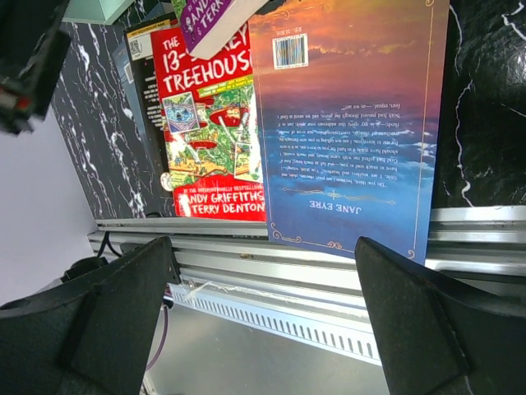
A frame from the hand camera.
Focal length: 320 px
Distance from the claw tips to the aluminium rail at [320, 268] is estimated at 21.7 cm.
